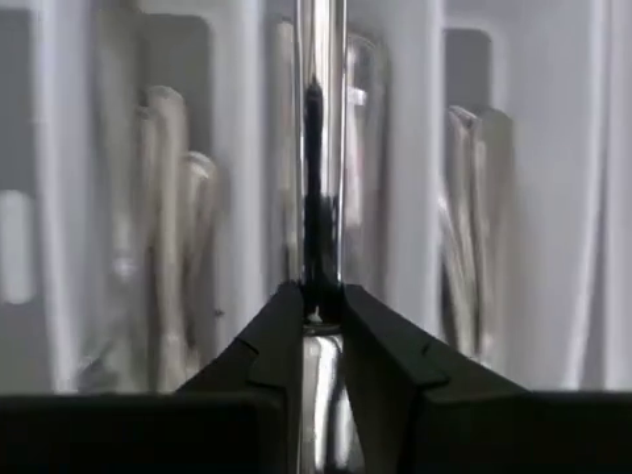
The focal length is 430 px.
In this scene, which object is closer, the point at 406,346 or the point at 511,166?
the point at 406,346

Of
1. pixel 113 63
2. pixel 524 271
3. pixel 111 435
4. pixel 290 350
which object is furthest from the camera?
pixel 524 271

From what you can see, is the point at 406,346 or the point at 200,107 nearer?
the point at 406,346

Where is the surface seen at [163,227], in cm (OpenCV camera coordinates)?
(-6.0, -0.4, 16.4)

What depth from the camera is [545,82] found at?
17.4 centimetres

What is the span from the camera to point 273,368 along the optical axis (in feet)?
0.210

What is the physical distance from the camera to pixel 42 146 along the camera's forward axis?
154mm

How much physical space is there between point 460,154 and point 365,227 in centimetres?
5.4

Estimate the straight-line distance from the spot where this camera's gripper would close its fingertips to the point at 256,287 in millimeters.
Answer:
58

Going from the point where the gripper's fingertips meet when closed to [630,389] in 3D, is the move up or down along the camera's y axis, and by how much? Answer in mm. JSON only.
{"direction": "down", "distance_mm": 51}

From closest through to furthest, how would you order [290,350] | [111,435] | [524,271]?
1. [111,435]
2. [290,350]
3. [524,271]

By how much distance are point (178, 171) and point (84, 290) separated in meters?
0.059

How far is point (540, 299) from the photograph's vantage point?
0.582 ft

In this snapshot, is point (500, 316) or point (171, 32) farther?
point (500, 316)

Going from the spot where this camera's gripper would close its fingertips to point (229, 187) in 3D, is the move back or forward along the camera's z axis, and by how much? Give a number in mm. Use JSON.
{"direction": "forward", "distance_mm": 54}

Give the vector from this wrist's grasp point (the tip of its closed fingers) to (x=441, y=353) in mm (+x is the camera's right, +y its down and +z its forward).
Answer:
(19, 1, -38)

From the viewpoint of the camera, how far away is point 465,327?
0.186m

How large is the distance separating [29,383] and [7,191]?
76mm

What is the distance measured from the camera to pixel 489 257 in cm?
18.7

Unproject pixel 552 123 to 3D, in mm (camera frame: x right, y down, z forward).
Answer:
(91, -44, 173)

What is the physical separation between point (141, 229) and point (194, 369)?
0.059 metres

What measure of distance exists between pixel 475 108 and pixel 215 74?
0.110 meters

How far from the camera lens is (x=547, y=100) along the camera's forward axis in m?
0.174

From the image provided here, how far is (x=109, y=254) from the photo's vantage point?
16.1 centimetres

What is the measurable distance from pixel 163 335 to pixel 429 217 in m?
0.112

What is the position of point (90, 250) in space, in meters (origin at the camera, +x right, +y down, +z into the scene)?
(-0.088, 0.005, 0.159)

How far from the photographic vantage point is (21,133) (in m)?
0.152
